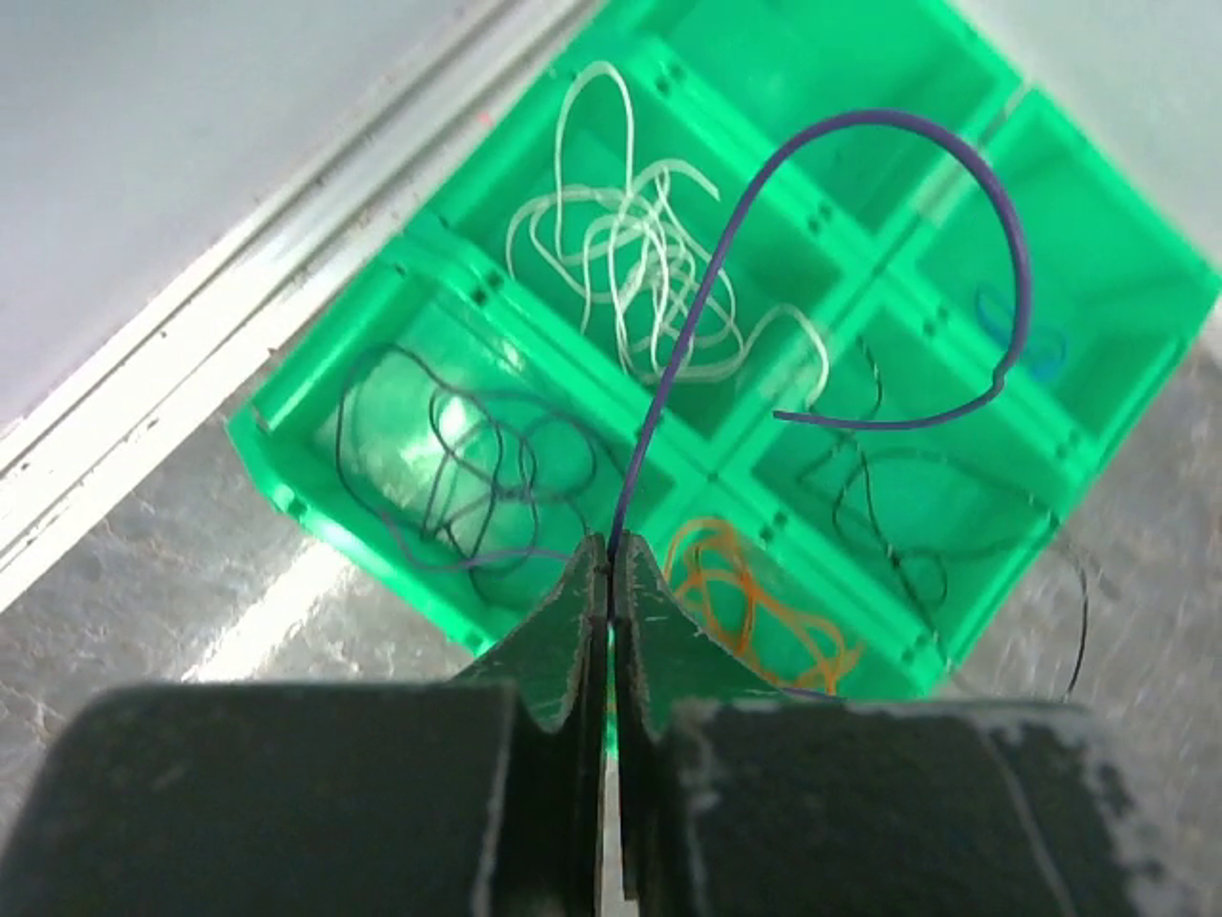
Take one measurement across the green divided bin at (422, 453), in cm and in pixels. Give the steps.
Real span ~ 11.6 cm
Edges: (349, 554), (537, 338)
Span in pixels = sqrt((537 - 349)**2 + (554 - 338)**2) = 286 px
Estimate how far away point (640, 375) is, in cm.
39.3
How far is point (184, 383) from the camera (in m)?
0.369
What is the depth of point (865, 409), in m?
0.405
